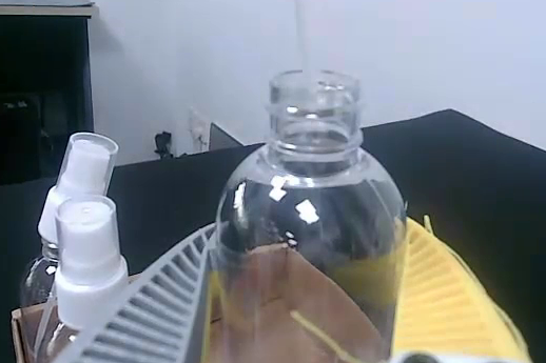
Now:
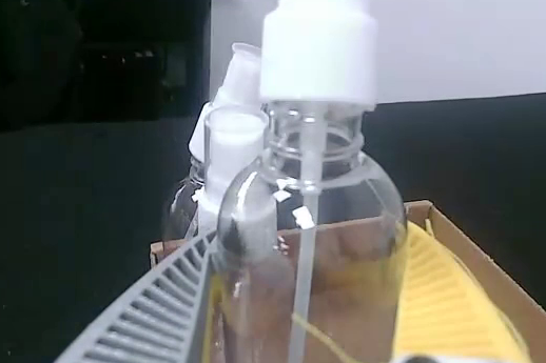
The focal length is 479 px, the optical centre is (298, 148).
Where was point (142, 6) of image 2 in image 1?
[10, 56]
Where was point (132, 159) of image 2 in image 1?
out of view
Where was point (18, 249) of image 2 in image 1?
out of view
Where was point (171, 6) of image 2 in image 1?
[43, 54]
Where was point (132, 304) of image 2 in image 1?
on the gripper
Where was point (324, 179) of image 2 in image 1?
moved
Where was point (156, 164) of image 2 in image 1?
[26, 228]
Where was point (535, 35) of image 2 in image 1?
[393, 69]
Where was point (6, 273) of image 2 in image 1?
out of view
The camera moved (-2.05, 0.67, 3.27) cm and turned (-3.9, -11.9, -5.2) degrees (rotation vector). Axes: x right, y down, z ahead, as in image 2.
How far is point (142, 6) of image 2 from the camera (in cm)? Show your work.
Same point in image 1: (10, 56)
Lens distortion: small
Without the rotation = (10, 56) rotated by (3.9, 11.9, 5.2) degrees = (138, 12)
Shift in y = 12 - 6 = 6 px, too small to triangulate
Estimated depth ≈ 129.9 cm
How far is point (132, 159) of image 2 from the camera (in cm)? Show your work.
Same point in image 1: out of view, so can't triangulate
Estimated depth ≈ 36.9 cm
